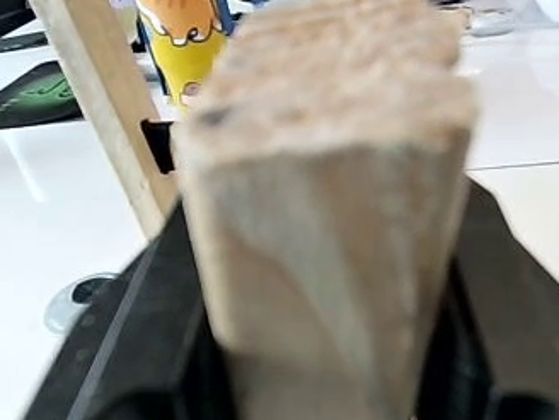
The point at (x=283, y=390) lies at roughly 67mm from the camera.
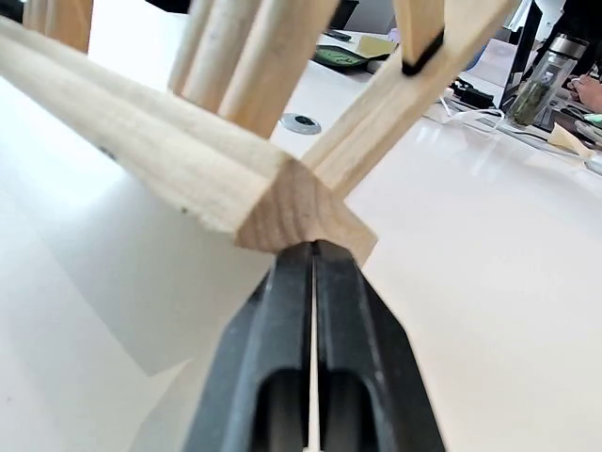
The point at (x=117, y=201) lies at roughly 206mm from the camera.
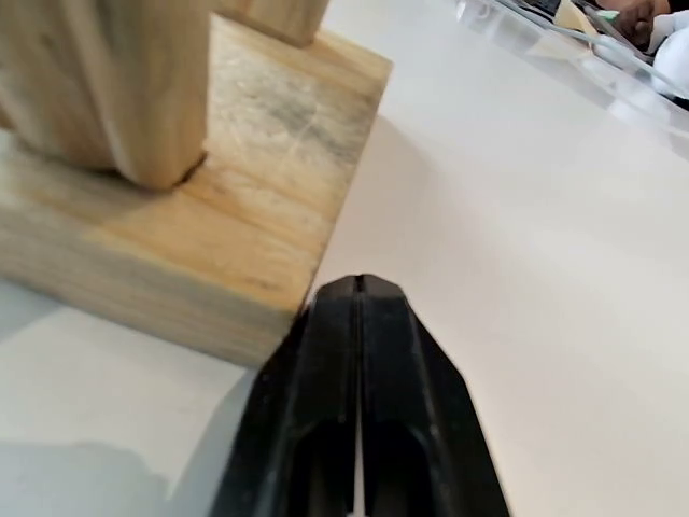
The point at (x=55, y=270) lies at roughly 69mm from the camera.
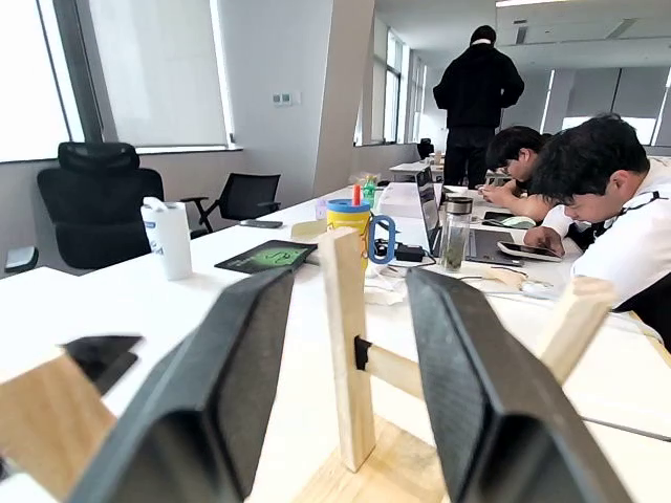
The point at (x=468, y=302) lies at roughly 71mm from the camera.
